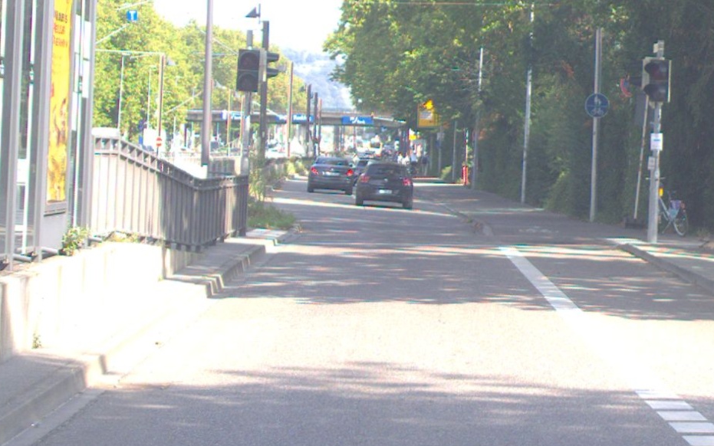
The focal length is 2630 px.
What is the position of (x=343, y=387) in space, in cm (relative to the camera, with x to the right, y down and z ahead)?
(-8, 101, 1626)

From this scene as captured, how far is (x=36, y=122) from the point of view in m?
17.9

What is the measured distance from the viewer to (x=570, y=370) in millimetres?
17638

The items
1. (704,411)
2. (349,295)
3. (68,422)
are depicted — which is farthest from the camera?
(349,295)

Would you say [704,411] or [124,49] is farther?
[124,49]

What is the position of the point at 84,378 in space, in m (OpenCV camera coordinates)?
(-1.64, 0.93, 15.95)

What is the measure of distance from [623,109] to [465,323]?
143ft

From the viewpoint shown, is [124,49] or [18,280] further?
[124,49]

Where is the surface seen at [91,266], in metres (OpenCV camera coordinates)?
(-1.98, 0.32, 19.71)

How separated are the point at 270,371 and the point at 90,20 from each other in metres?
4.17

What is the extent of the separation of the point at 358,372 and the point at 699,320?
631 cm

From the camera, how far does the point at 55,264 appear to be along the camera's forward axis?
17.8 m

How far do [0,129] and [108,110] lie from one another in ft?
18.3

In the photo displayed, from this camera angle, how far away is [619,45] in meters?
67.7

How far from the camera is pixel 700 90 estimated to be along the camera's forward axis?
51.1 metres

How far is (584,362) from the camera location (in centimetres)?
1834

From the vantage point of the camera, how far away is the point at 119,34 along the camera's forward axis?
866 inches

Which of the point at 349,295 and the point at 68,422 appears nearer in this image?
the point at 68,422

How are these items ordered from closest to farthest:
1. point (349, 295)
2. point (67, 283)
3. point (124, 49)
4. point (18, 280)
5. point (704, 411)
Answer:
1. point (704, 411)
2. point (18, 280)
3. point (67, 283)
4. point (124, 49)
5. point (349, 295)

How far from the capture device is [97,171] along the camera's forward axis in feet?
69.0

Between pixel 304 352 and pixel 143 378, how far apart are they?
7.33 feet

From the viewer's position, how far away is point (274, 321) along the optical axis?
860 inches

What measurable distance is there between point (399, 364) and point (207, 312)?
17.1ft
